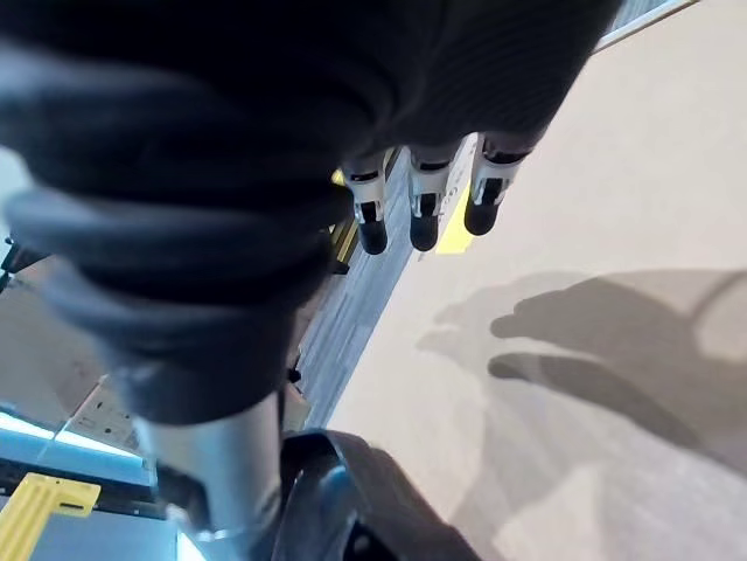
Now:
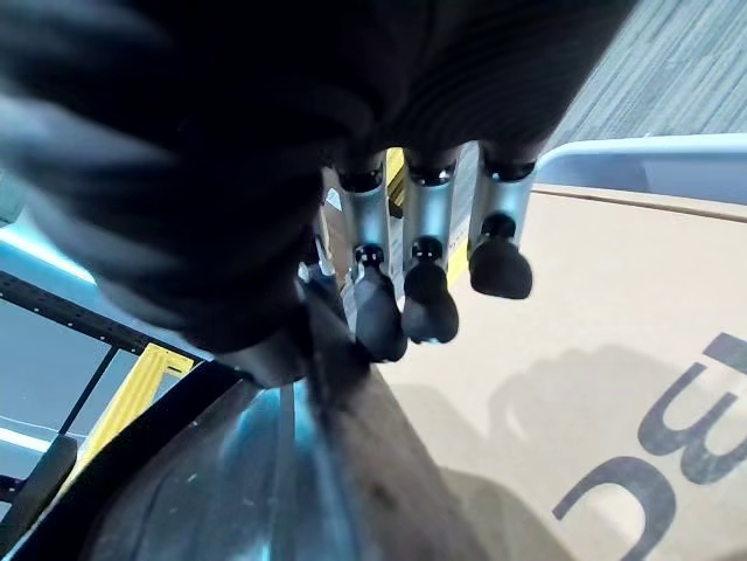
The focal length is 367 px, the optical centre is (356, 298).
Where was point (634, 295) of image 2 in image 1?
out of view
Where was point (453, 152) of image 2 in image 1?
on the gripper
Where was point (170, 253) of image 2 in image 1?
on the gripper
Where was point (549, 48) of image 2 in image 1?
on the gripper
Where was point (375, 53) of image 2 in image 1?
on the gripper
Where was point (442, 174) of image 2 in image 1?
on the gripper
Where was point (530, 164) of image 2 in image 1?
on the gripper
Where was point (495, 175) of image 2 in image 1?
on the gripper
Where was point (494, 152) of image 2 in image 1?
on the gripper
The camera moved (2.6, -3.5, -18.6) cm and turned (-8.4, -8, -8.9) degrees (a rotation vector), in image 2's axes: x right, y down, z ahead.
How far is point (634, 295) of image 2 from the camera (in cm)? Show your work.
Same point in image 1: out of view, so can't triangulate
Estimated depth ≈ 21.4 cm
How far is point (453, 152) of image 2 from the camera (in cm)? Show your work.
Same point in image 1: it moves with the camera, so can't triangulate
Estimated depth ≈ 10.7 cm
